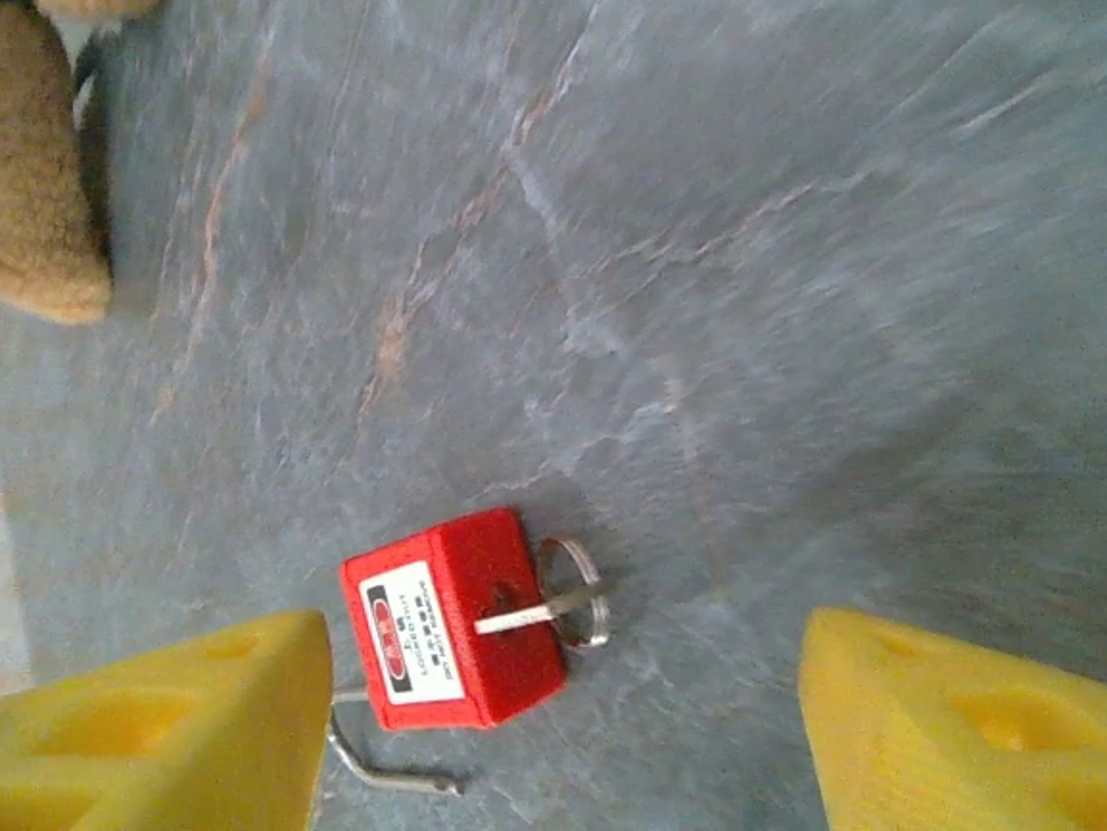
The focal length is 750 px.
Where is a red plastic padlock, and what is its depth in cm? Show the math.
Location: (417, 592)
Opposite edges: (420, 534), (482, 728)
Span in pixels = √((482 − 420)² + (728 − 534)²) = 204 px
Actual span ≈ 3.8 cm
Distance = focal length × actual span ÷ span in pixels = 750 × 3.8 ÷ 204 = 14.0 cm
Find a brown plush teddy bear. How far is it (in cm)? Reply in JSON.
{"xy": [22, 237], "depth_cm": 30.1}
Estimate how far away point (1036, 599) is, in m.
0.093
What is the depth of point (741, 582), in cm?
12.2
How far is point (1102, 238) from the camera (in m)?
0.086
